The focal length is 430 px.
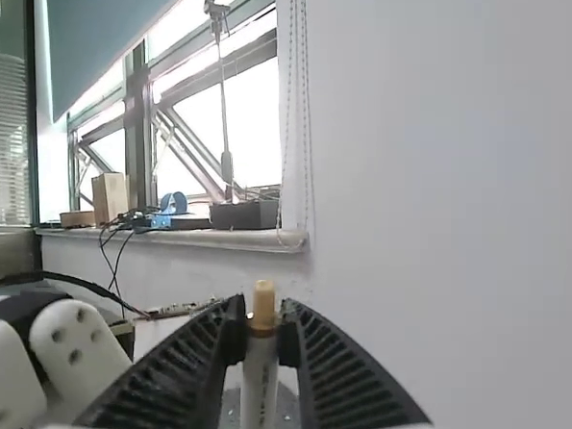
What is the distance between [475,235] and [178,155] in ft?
3.59

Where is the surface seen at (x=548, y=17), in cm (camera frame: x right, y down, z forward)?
(25.0, -18.8, 41.2)

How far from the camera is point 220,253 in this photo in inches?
34.51

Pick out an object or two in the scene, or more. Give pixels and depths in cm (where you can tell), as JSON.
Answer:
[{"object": "pencil", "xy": [261, 373], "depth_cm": 12.4}, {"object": "window", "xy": [194, 113]}, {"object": "wall", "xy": [435, 180], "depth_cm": 50.5}]

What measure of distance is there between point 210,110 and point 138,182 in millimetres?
480

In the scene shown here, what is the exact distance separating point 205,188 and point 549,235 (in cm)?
99.2

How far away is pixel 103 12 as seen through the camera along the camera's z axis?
1.35m

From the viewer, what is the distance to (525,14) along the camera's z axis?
0.43 metres

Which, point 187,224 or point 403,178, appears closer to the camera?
point 403,178

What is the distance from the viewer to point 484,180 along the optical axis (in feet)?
1.51

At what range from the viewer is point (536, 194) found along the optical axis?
421 millimetres

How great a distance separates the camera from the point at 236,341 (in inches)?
4.61

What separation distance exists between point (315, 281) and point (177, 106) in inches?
38.00

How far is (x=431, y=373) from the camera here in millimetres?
506

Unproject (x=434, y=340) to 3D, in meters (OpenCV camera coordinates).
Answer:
(0.173, 0.148, 0.505)

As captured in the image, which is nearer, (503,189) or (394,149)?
(503,189)

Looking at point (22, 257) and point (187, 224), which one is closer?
point (187, 224)

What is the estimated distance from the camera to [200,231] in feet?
3.08
